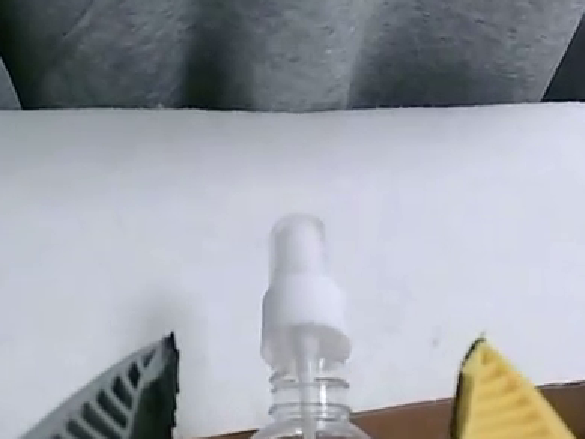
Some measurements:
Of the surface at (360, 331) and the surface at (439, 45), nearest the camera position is the surface at (360, 331).
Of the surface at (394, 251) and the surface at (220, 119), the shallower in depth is the surface at (394, 251).
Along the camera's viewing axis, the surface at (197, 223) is 31 cm out.
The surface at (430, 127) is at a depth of 39 cm.
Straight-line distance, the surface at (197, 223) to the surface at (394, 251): 9 cm.
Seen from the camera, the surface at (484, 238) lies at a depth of 32 cm.
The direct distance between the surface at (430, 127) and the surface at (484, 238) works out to 9 cm.
